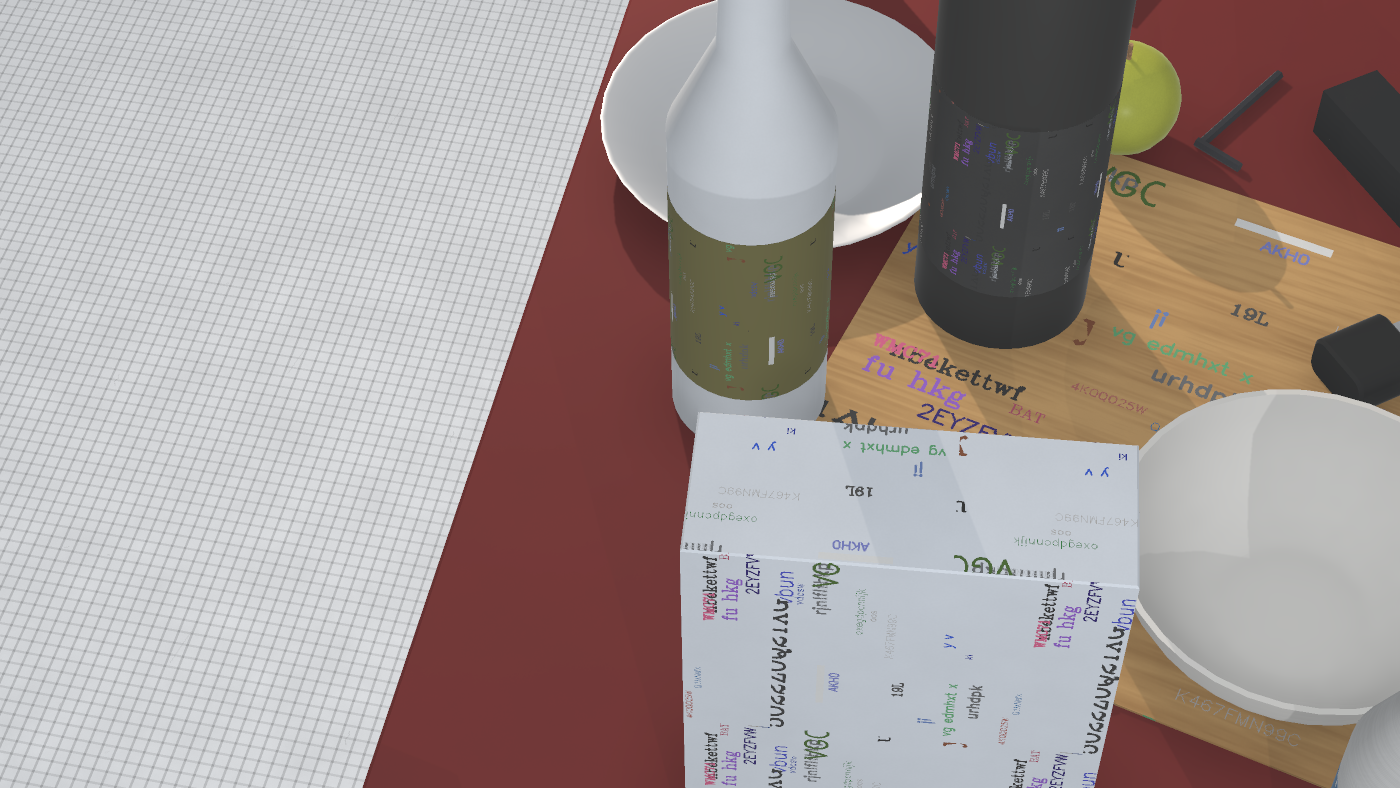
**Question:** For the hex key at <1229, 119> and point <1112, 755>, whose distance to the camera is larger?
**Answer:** The hex key at <1229, 119>

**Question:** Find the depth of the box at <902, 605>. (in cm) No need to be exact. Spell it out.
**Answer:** Ninety-four centimetres

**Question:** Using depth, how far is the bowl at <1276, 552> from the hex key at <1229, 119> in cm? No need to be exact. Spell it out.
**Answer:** Twenty-eight centimetres

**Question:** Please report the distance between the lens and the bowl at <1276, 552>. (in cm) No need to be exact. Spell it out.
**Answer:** One hundred nineteen centimetres

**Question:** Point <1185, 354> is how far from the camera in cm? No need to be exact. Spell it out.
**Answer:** One hundred twenty-seven centimetres

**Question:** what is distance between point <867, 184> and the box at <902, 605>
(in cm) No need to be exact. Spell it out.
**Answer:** Forty-five centimetres

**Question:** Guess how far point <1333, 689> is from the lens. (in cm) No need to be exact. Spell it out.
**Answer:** One hundred fourteen centimetres

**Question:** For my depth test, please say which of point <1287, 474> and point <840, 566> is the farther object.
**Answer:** Point <1287, 474>

